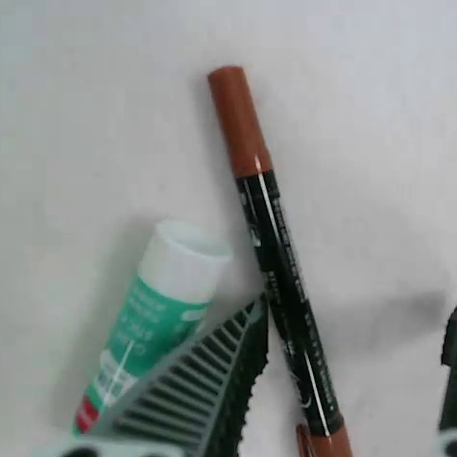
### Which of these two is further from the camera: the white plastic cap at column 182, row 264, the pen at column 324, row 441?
The pen

